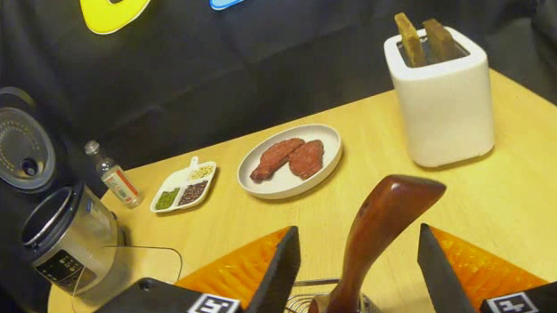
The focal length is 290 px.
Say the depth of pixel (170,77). 76.1cm
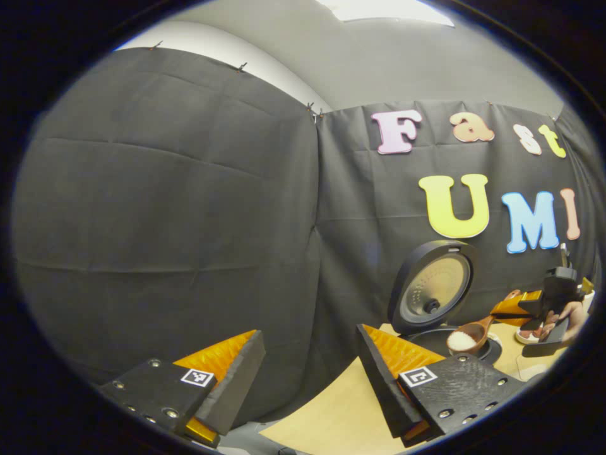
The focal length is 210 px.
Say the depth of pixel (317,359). 97.3cm
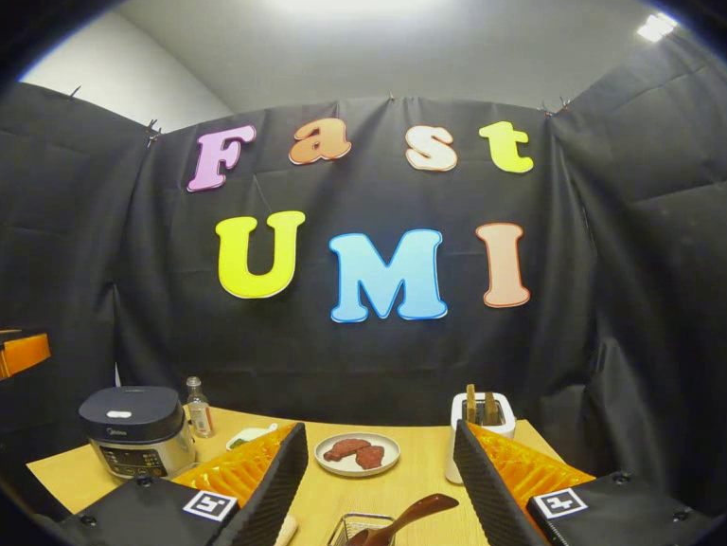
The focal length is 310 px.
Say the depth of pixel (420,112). 111.4cm
